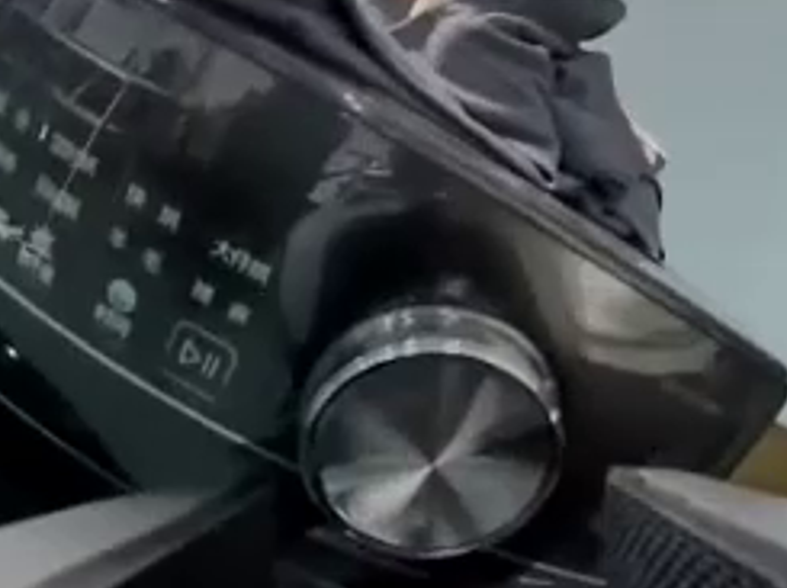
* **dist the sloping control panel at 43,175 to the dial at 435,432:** 4.7 inches.
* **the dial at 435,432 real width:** 2.3 inches.
